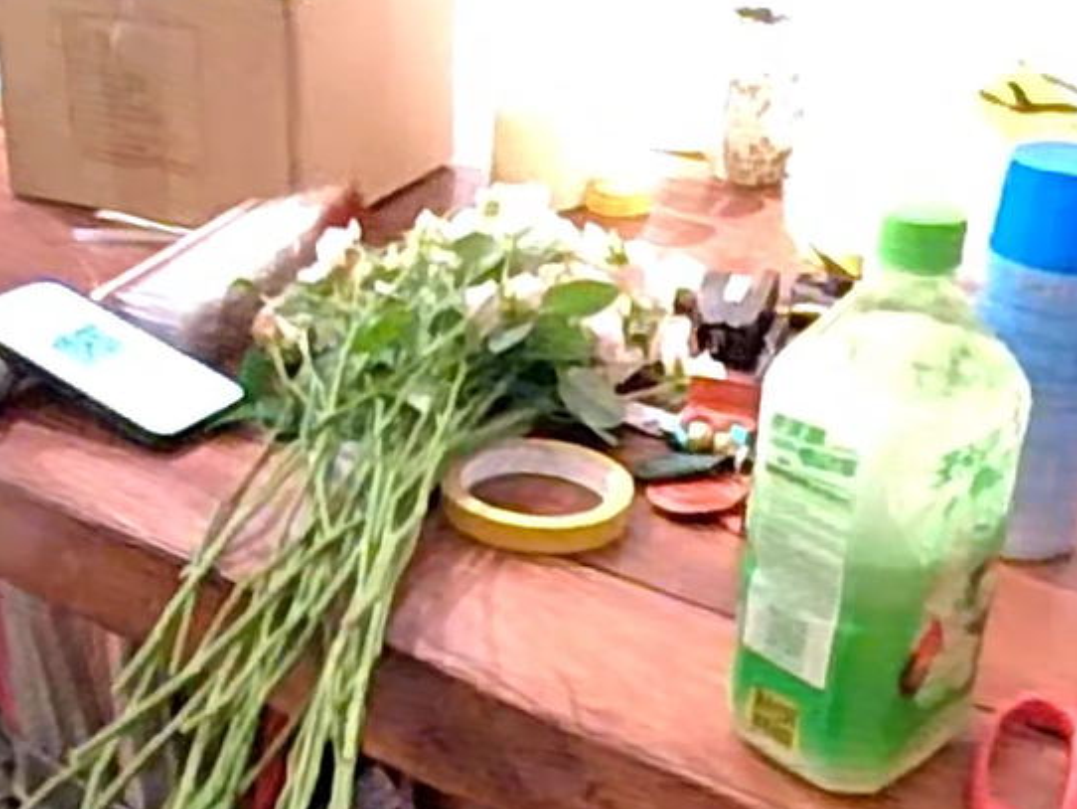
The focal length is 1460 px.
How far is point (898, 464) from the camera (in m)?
0.49
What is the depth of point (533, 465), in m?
0.73
